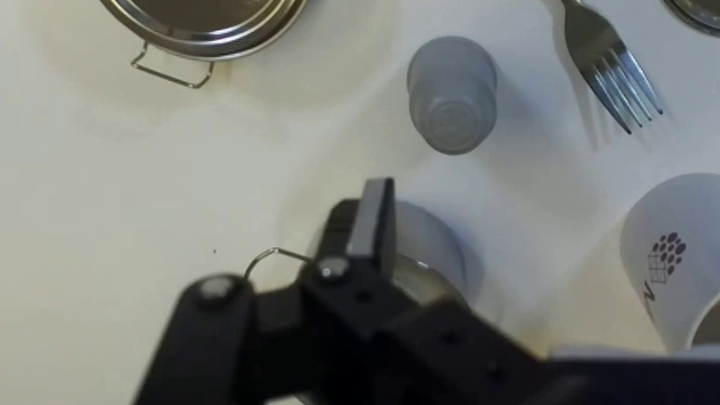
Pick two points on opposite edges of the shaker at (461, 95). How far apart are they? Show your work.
Physical size ≈ 3.5 cm
Edges: (409, 95), (494, 95)
Size in the image = 494 - 409 = 85 px
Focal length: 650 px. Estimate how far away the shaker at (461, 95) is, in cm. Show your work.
Distance from the camera = focal length * physical size / size in the image = 650 * 3.5 / 85 = 26.8 cm
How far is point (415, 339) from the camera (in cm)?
9.1
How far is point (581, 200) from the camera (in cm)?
34.4
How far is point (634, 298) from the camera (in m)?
0.362
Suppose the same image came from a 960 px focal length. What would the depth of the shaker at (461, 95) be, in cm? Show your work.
Distance from the camera = focal length * physical size / size in the image = 960 * 3.5 / 85 = 39.5 cm
